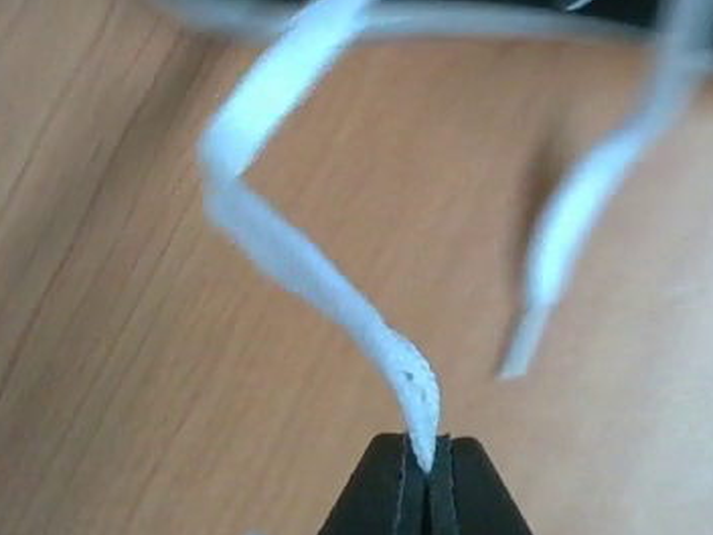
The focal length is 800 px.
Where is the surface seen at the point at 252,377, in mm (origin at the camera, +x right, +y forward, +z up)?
(-24, 194, -26)

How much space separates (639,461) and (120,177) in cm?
14.3

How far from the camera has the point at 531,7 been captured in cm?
16.3

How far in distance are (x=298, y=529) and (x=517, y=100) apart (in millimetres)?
116

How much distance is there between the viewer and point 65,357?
19.4cm

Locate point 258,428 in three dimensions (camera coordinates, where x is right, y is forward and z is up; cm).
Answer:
(-2.3, 19.4, -3.8)

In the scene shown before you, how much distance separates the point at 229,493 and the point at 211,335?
0.122ft

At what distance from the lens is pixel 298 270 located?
0.193m

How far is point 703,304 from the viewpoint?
0.629 ft

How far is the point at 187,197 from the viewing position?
0.635 ft

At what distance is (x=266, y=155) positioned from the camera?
19.3 centimetres

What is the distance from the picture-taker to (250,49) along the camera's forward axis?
0.193 metres

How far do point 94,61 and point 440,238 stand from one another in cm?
9.4

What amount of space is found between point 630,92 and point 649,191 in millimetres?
25

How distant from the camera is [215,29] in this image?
19.3 cm

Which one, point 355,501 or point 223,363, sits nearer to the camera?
point 355,501

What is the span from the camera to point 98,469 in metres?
0.195

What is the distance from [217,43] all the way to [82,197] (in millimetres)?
49

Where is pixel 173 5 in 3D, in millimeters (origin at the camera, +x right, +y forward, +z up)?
(-45, 193, 64)

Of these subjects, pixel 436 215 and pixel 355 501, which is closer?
pixel 355 501
